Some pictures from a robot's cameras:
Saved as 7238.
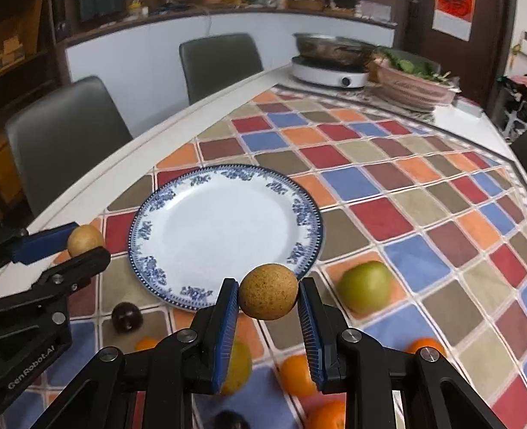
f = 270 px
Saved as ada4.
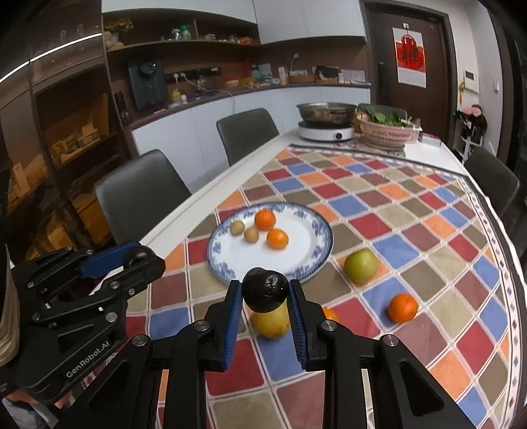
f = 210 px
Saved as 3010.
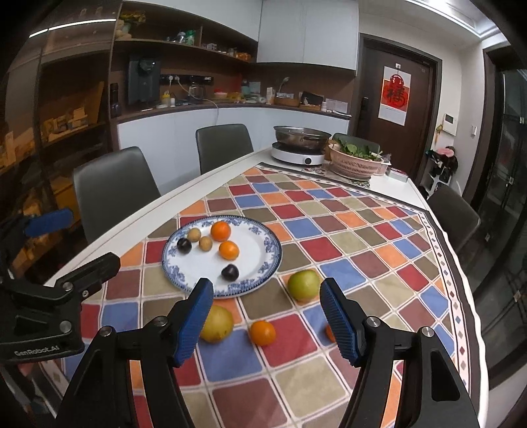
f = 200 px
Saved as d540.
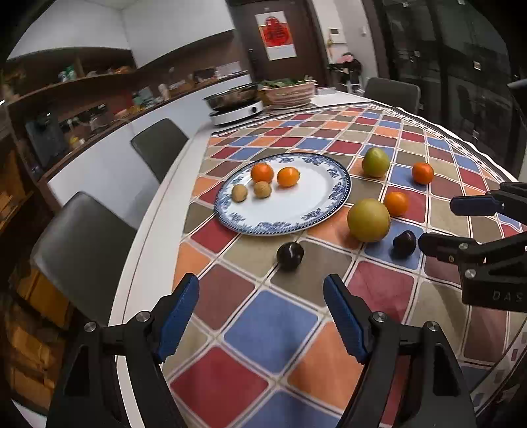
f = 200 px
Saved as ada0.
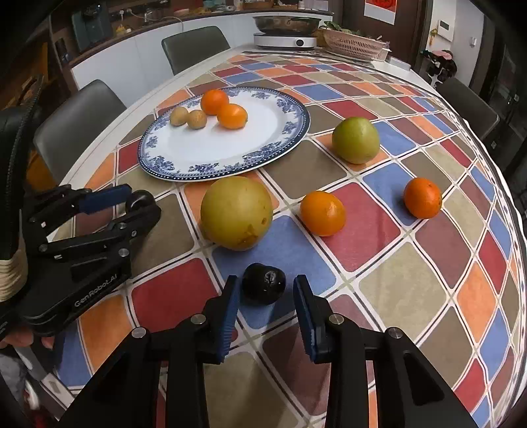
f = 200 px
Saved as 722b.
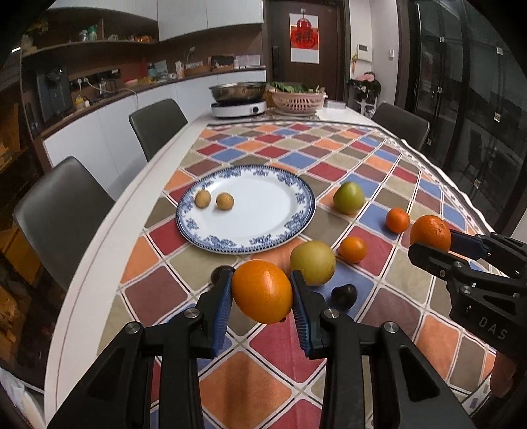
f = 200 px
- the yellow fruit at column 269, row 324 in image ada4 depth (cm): 20
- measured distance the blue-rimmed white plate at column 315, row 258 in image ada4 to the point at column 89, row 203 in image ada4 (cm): 103
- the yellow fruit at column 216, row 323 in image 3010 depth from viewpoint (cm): 21
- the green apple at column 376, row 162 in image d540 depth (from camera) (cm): 26
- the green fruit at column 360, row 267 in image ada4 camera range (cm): 25
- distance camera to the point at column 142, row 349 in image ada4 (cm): 5
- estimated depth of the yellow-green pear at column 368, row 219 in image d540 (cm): 18
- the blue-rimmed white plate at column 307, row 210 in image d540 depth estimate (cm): 27
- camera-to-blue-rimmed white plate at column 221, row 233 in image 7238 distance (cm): 29
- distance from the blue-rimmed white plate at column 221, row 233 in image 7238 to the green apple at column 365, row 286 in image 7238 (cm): 16
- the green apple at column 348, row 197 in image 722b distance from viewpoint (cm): 27
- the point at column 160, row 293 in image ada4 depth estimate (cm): 30
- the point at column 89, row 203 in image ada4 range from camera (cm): 75
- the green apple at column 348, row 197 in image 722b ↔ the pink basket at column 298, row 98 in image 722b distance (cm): 61
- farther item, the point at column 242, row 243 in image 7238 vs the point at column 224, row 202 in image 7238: point at column 224, row 202 in image 7238
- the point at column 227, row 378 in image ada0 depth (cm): 10
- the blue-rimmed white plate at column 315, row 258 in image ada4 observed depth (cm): 31
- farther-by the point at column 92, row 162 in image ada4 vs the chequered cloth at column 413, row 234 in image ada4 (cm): 65
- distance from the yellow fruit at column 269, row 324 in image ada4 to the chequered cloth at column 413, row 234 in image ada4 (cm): 31
